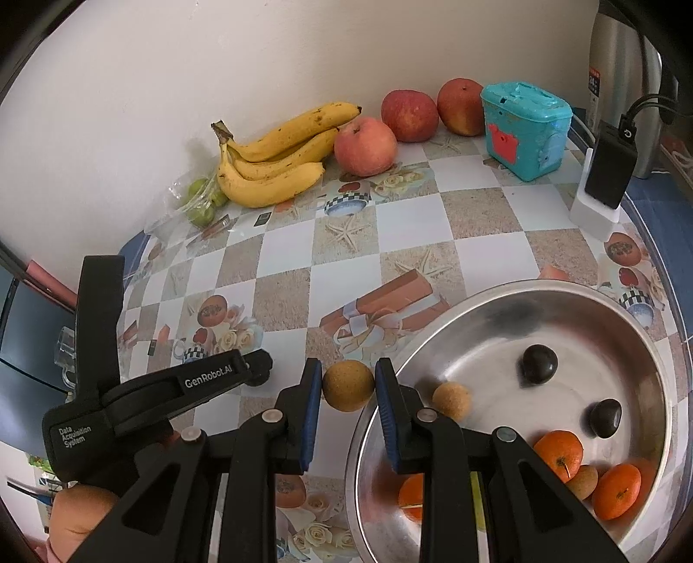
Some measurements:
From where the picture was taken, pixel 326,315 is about 226 millimeters away.
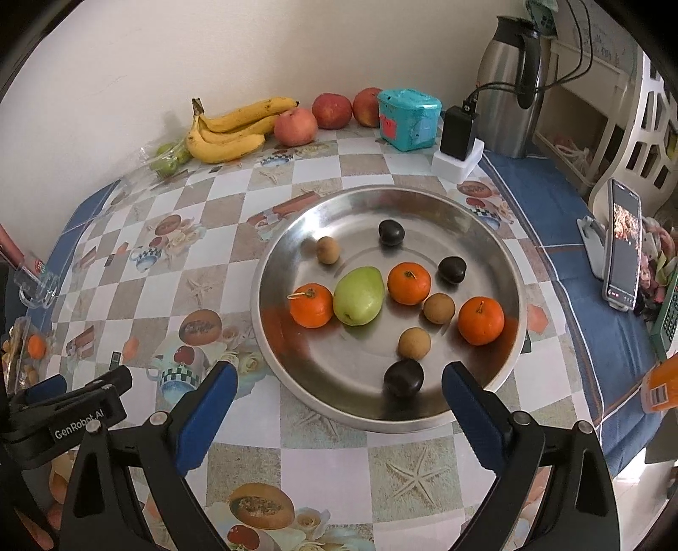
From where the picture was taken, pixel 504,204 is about 282 millimeters away.
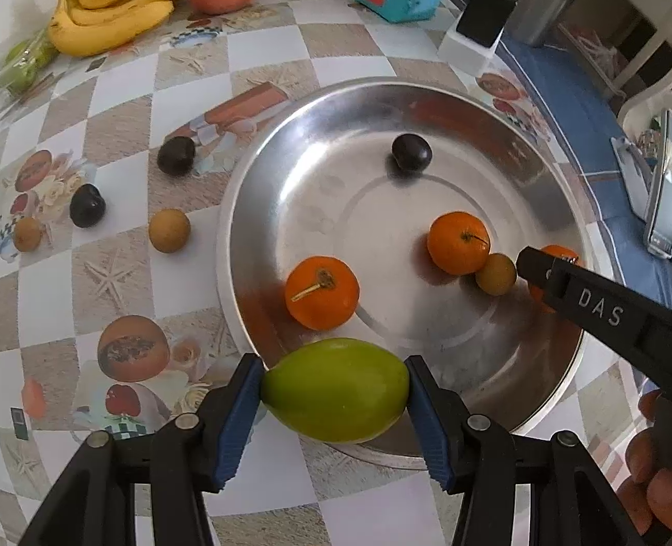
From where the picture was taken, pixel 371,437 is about 97 millimeters away.
